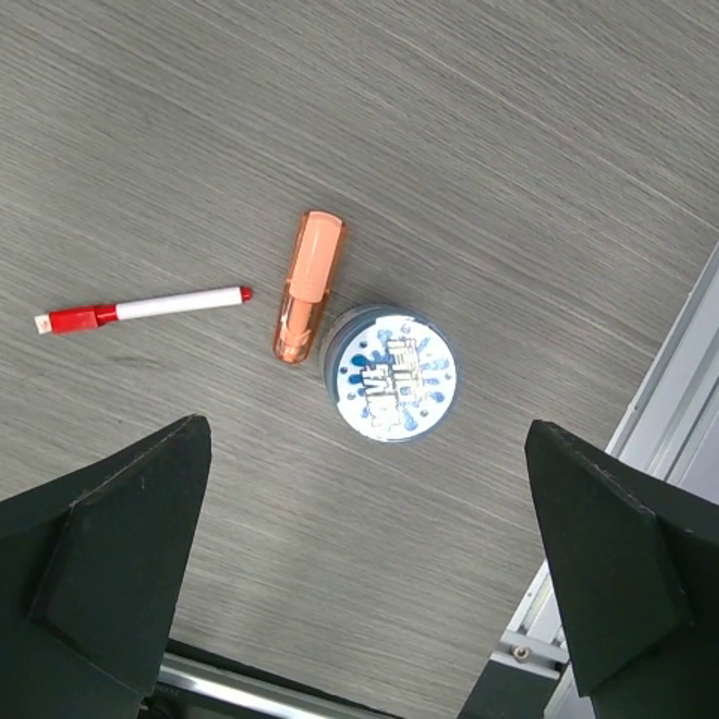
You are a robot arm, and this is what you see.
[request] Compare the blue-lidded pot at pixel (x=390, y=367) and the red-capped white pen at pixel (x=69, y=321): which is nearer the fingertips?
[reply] It would be the blue-lidded pot.
